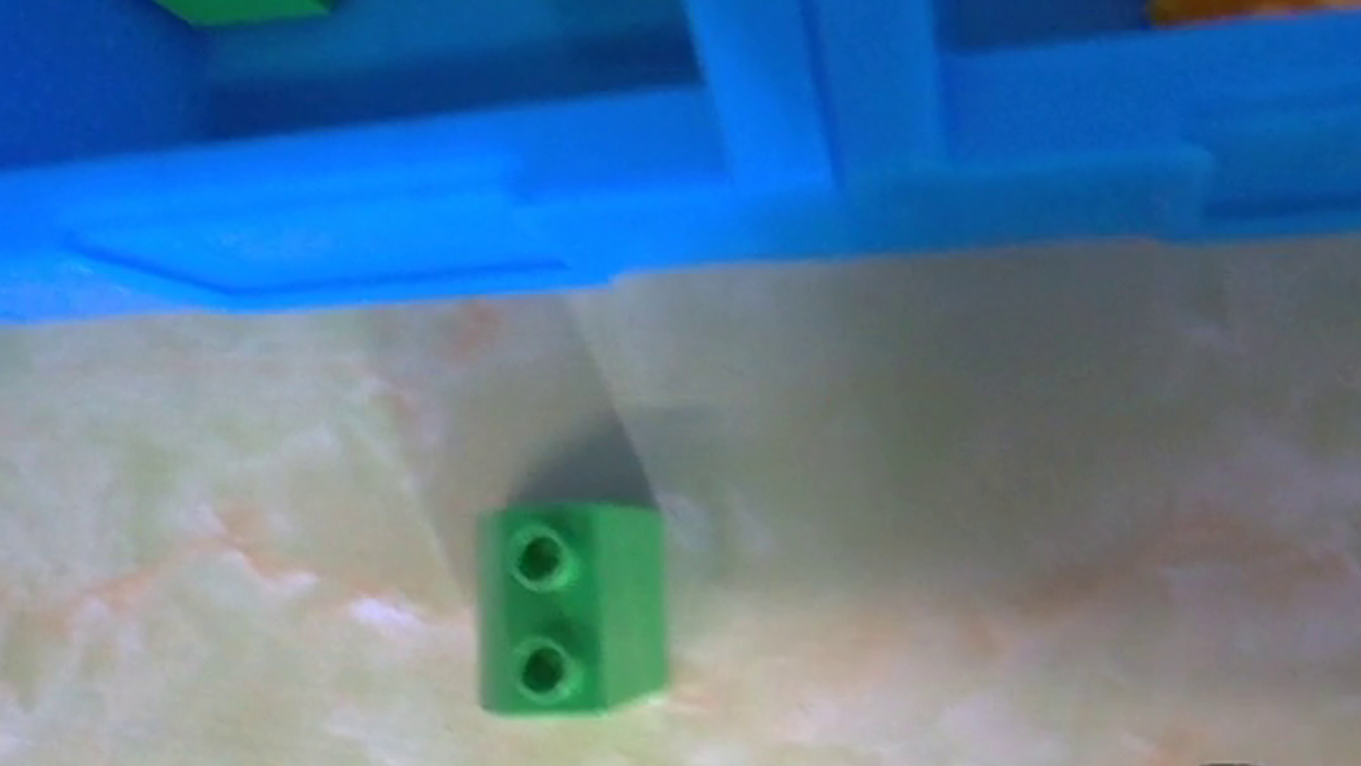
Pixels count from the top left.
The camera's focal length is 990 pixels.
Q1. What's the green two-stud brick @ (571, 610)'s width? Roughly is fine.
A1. 3 centimeters

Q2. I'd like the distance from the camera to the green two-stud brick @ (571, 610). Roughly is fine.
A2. 14 centimeters

